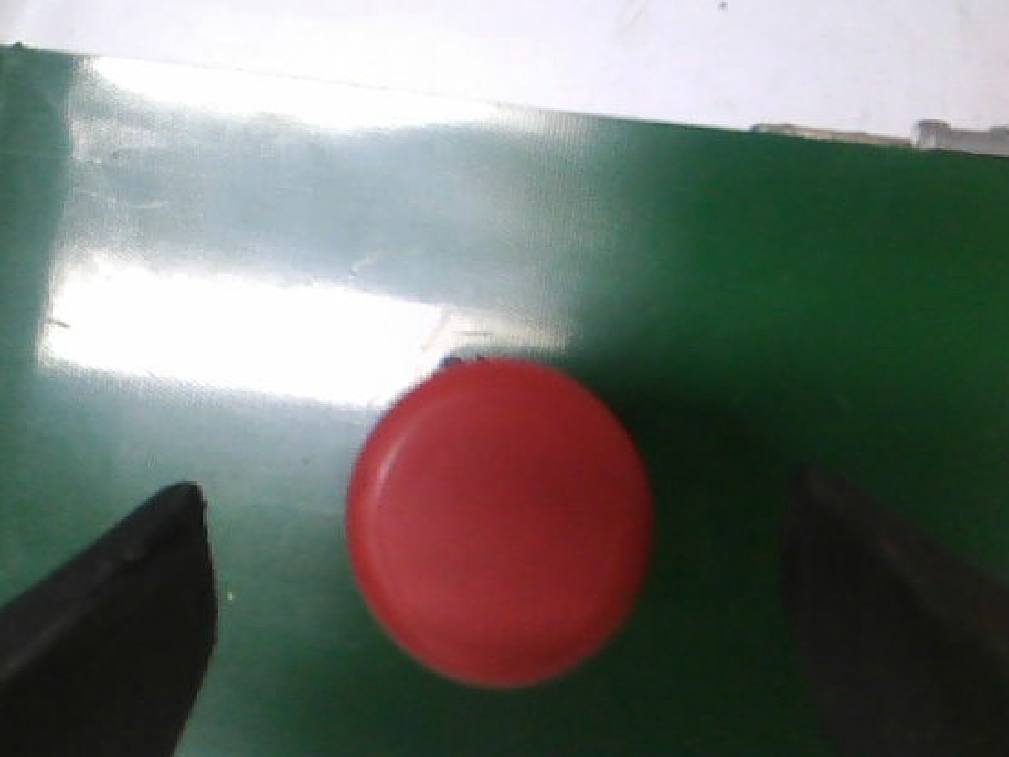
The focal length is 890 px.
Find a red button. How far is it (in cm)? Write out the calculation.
Position in the image: (501, 512)
Edges: (413, 392), (588, 655)
Apparent size = sqrt((588 - 413)^2 + (655 - 392)^2) = 316 px
True size ≈ 4.0 cm
Depth = focal length * true size / apparent size = 890 * 4.0 / 316 = 11.3 cm
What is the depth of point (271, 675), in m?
0.17
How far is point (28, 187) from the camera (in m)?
0.19
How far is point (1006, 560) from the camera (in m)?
0.17
